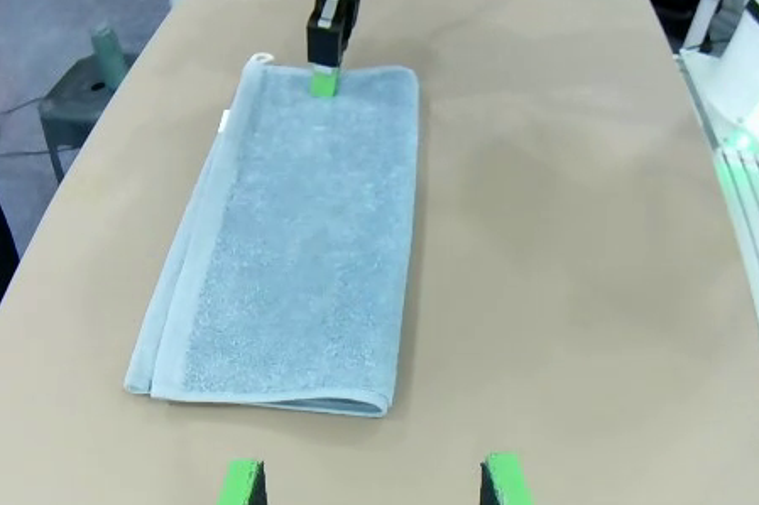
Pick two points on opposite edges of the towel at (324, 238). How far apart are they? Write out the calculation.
Real size ≈ 18.0 cm
Edge pixels: (181, 222), (409, 248)
Size in pixels = √((409 - 181)² + (248 - 222)²) = 229 px
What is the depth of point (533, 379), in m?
0.400
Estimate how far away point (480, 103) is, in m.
0.546
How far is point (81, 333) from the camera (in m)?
0.414
